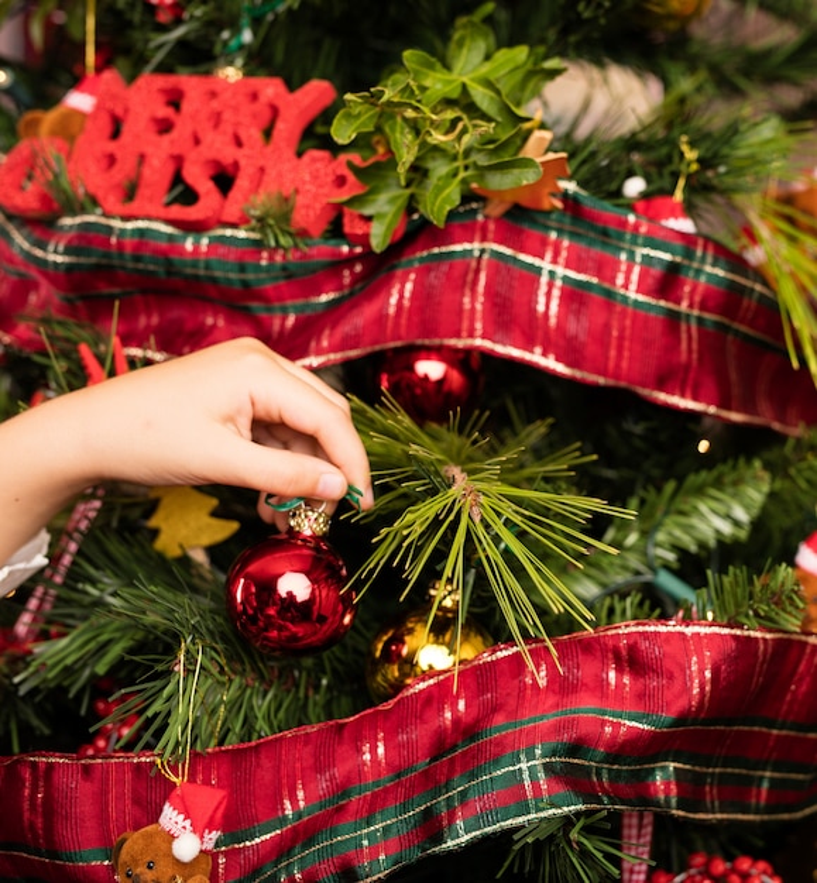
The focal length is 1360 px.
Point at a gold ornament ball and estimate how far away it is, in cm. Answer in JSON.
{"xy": [419, 649], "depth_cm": 66.8}
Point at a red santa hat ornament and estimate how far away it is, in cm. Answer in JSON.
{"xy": [194, 818], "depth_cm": 62.4}
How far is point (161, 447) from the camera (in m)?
0.623
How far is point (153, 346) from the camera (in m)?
0.759
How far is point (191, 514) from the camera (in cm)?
71.8
